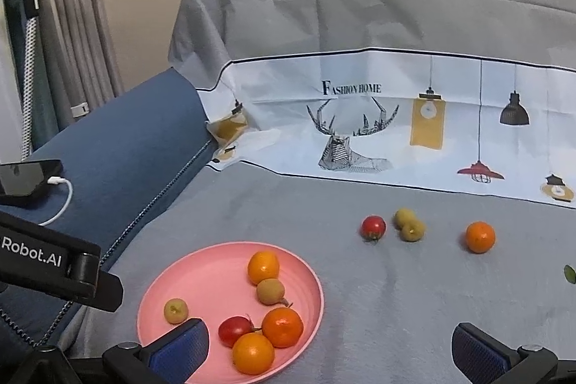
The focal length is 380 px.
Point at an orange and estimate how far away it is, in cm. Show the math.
Location: (480, 237)
Endpoints: (479, 221), (479, 254)
Size in pixels = 254 - 221 = 33 px
Real size ≈ 4.0 cm
Distance = focal length · real size / size in pixels = 380 · 4.0 / 33 = 46.1 cm
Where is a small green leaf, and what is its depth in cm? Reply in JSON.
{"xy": [570, 273], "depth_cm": 39.6}
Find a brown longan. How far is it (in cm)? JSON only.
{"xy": [269, 291], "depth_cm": 38.5}
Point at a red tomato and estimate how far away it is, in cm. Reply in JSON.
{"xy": [234, 330], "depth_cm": 33.8}
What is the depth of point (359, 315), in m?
0.38
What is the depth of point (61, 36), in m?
0.61
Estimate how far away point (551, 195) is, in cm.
52.2
